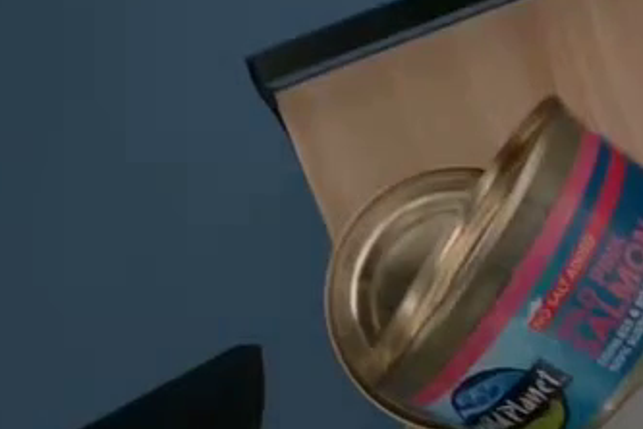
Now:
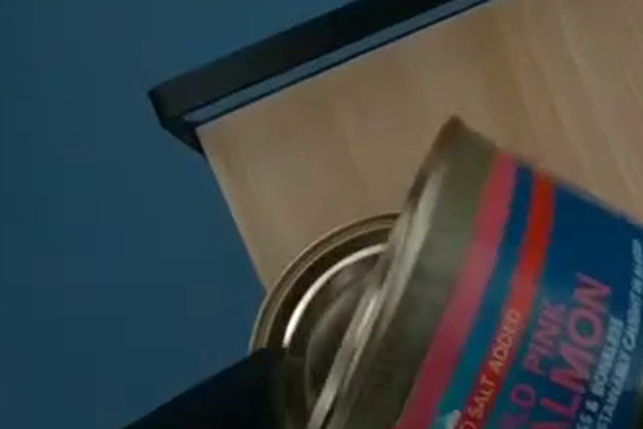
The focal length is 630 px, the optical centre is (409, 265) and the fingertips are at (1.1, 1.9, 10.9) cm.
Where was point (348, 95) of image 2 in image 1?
[407, 70]
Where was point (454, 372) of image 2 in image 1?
[543, 272]
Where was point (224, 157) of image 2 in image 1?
[298, 119]
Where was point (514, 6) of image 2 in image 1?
[552, 2]
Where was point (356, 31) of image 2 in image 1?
[419, 17]
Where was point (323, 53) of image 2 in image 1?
[388, 34]
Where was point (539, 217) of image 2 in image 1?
[614, 176]
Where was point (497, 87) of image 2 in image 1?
[534, 70]
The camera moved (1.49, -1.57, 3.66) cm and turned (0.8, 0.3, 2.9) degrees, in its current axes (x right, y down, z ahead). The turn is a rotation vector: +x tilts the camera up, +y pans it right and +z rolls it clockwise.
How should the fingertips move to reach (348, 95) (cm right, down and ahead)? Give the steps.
Same point in image 1: (407, 70)
Lens distortion: small
Corrected for the turn = (407, 70) rotated by (-0.8, -0.3, -2.9) degrees = (394, 80)
Disparity in x = 394 - 348 = 46 px
Pixels from centre = 394 - 409 = -15 px
Depth = (focal length × move right - pixels from centre × move ahead) / disparity = (630 × 1.49 - (-15) × 3.66) / 46 = (938.7 - (-54.9)) / 46 = 993.6 / 46 = 21.6 cm
Right of the camera = (x - centre x) × depth / focal length = (348 - 409) × 21.6 / 630 = -2.1 cm
Down from the camera = (y - centre y) × depth / focal length = (95 - 265) × 21.6 / 630 = -5.8 cm
From the fingertips = (right, down, depth) - fingertips = (-2.1, -5.8, 21.6) - (1.1, 1.9, 10.9) = (-3.2, -7.7, 10.7) cm
Between the fingers? no
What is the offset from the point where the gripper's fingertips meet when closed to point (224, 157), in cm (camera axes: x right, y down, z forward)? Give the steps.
Same point in image 1: (298, 119)
Lens distortion: small
Corrected for the turn = (298, 119) rotated by (-0.8, -0.3, -2.9) degrees = (288, 134)
Disparity in x = 288 - 224 = 64 px
Pixels from centre = 288 - 409 = -121 px
Depth = (focal length × move right - pixels from centre × move ahead) / disparity = (630 × 1.49 - (-121) × 3.66) / 64 = (938.7 - (-442.86)) / 64 = 1381.56 / 64 = 21.6 cm
Right of the camera = (x - centre x) × depth / focal length = (224 - 409) × 21.6 / 630 = -6.3 cm
Down from the camera = (y - centre y) × depth / focal length = (157 - 265) × 21.6 / 630 = -3.7 cm
From the fingertips = (right, down, depth) - fingertips = (-6.3, -3.7, 21.6) - (1.1, 1.9, 10.9) = (-7.4, -5.6, 10.7) cm
Between the fingers? no
